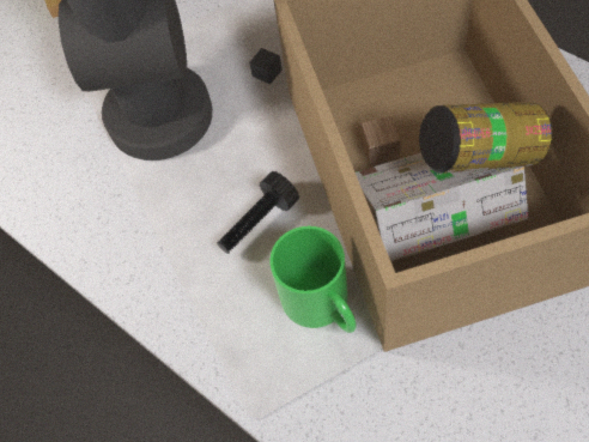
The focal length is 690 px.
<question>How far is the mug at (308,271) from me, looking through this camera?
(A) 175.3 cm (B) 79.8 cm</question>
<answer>(B) 79.8 cm</answer>
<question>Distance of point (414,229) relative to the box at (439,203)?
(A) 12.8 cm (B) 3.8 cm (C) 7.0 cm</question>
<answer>(B) 3.8 cm</answer>
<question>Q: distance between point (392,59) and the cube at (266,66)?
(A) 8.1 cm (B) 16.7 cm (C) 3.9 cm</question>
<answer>(B) 16.7 cm</answer>
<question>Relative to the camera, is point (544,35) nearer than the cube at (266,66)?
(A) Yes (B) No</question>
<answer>(A) Yes</answer>
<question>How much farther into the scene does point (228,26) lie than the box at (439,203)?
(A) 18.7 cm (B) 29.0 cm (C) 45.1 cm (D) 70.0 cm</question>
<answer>(B) 29.0 cm</answer>
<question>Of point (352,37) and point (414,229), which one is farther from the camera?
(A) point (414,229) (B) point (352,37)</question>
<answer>(B) point (352,37)</answer>
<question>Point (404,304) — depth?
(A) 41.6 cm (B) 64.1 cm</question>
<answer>(B) 64.1 cm</answer>
